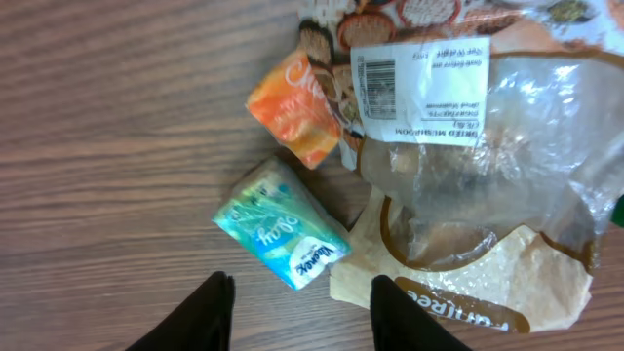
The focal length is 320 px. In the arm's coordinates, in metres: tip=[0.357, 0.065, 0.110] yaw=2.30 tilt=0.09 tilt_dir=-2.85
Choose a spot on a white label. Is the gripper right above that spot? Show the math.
White label: at (419, 81)
Going straight down, the gripper lands at: (303, 167)
Error right in the image ≈ 0.043 m
Error up in the image ≈ 0.058 m
Image right, in the arm's axes = (cos(yaw), sin(yaw)) = (cos(2.30), sin(2.30)) = (-0.666, 0.746)
Image up, in the arm's axes = (-sin(yaw), cos(yaw)) = (-0.746, -0.666)
Move = error right × image right + error up × image up = 0.043 × (-0.666, 0.746) + 0.058 × (-0.746, -0.666) = (-0.072, -0.007) m
Target = tip + move = (0.357, 0.065) + (-0.072, -0.007) = (0.285, 0.058) m
Distance to move = √((-0.072)² + (-0.007)²) = 0.072 m
Lined up (within 0.02 m)? 0.072 ≥ 0.02, so no
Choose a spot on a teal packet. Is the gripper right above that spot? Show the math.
Teal packet: at (271, 215)
Going straight down, the gripper lands at: (303, 167)
Error right in the image ≈ -0.019 m
Error up in the image ≈ -0.019 m
Image right, in the arm's axes = (cos(yaw), sin(yaw)) = (cos(2.30), sin(2.30)) = (-0.666, 0.746)
Image up, in the arm's axes = (-sin(yaw), cos(yaw)) = (-0.746, -0.666)
Move = error right × image right + error up × image up = -0.019 × (-0.666, 0.746) + (-0.019) × (-0.746, -0.666) = (0.027, -0.002) m
Target = tip + move = (0.357, 0.065) + (0.027, -0.002) = (0.384, 0.063) m
Distance to move = √(0.027² + (-0.002)²) = 0.027 m
Lined up (within 0.02 m)? 0.027 ≥ 0.02, so no
